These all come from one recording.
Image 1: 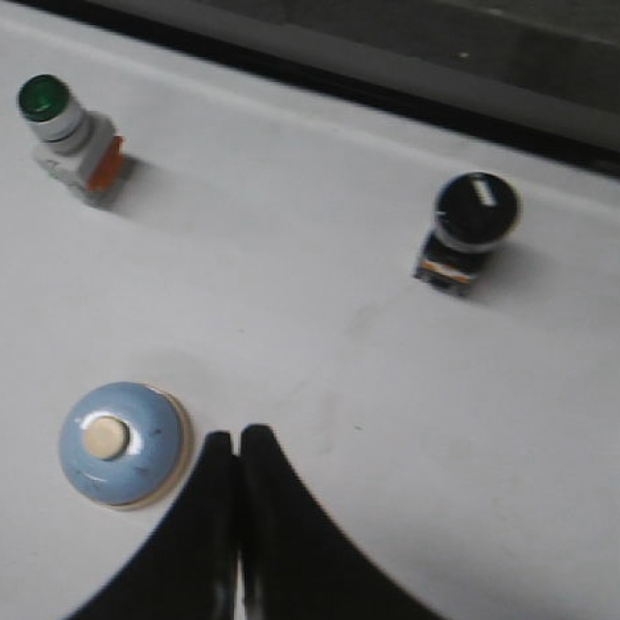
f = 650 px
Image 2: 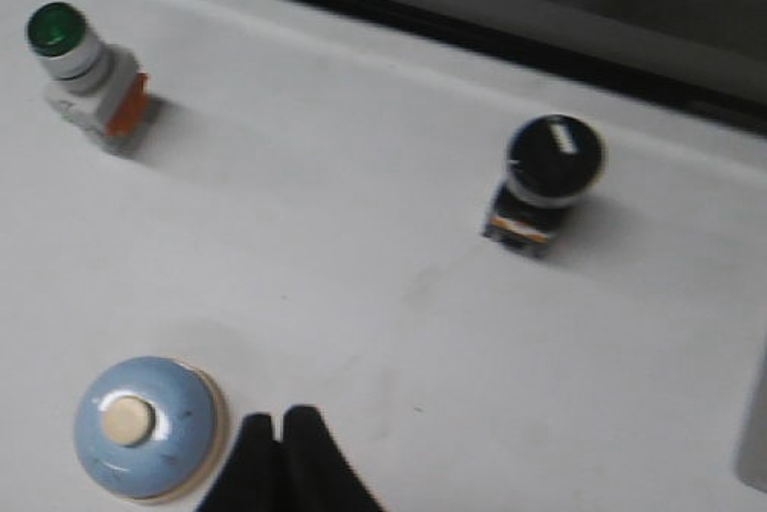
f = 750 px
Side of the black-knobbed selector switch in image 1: right.
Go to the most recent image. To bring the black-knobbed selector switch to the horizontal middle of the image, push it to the left.
